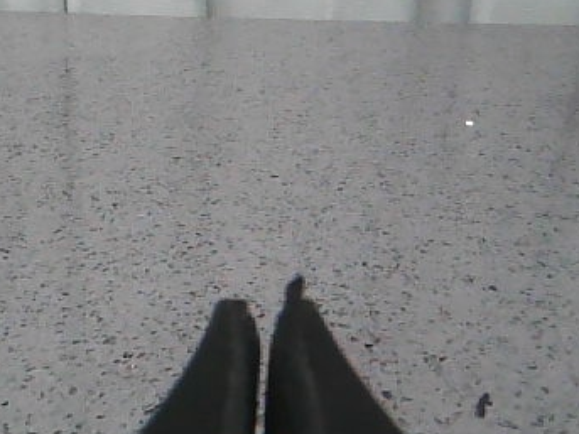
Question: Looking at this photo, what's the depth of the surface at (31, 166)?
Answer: 381mm

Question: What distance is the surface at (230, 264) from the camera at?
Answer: 313mm

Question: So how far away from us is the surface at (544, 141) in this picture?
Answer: 425mm

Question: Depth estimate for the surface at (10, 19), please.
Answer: 594mm

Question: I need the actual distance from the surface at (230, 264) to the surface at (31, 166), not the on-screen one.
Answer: 125mm

